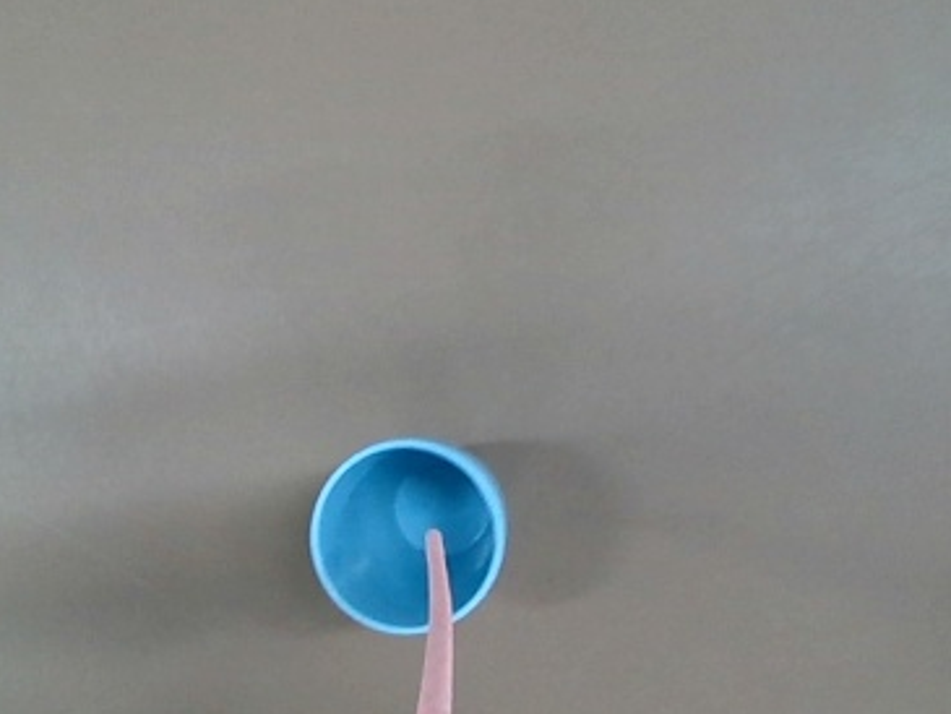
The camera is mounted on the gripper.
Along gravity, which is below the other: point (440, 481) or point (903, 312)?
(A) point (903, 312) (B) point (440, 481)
A
